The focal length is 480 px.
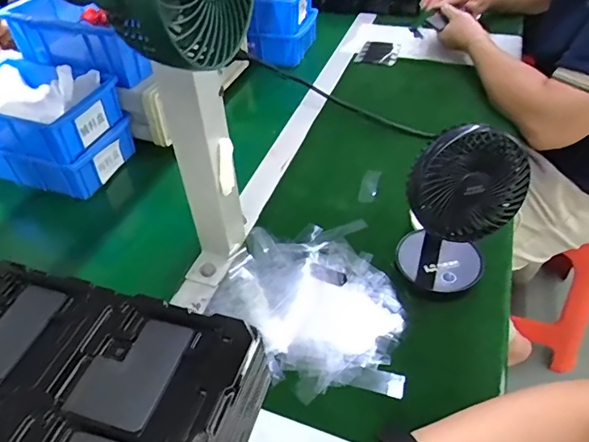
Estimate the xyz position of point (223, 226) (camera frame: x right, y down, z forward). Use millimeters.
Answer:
(-79, 6, 530)

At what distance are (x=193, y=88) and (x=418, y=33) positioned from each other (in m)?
0.96

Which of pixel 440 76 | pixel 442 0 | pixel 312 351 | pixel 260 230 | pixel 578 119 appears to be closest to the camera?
pixel 312 351

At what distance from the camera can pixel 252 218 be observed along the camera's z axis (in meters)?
0.62

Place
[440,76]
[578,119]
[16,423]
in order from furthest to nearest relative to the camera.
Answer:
[440,76] → [578,119] → [16,423]

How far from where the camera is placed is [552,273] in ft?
6.00

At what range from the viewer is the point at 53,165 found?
0.63 m

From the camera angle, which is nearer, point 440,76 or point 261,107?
point 261,107

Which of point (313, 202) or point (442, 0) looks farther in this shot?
point (442, 0)

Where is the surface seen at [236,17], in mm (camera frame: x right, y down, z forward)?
(-38, -133, 310)

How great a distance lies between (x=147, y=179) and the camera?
715mm

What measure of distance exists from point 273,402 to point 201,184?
225 mm

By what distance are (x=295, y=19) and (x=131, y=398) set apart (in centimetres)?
75.7

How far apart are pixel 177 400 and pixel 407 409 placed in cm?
19.9

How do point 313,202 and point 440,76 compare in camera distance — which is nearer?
point 313,202

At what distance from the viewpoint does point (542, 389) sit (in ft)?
1.30

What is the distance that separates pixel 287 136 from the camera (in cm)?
73.3

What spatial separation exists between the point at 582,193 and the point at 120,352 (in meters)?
1.05

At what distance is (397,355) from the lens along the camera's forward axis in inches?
18.50

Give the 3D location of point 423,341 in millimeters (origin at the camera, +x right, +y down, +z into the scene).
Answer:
(131, 122, 483)

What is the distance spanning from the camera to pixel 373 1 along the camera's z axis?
1.28m

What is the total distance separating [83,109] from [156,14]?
43.0 centimetres

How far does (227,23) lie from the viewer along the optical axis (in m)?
0.30
